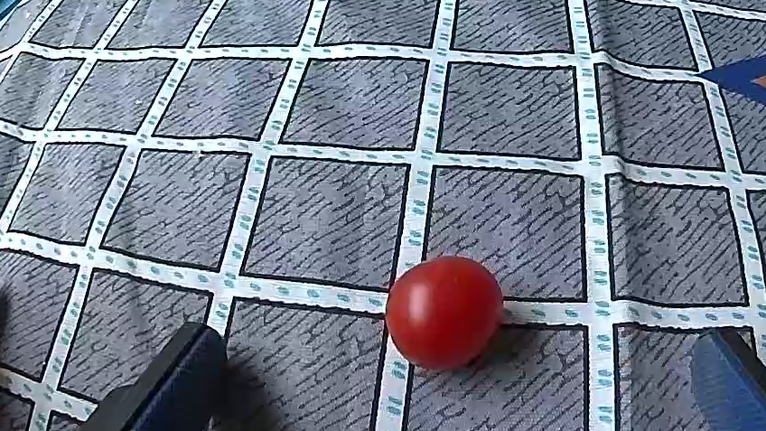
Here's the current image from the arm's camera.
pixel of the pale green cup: pale green cup not visible
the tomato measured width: 23 mm
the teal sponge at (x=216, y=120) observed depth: no teal sponge in view
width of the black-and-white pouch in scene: black-and-white pouch not visible
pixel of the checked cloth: (x=507, y=23)
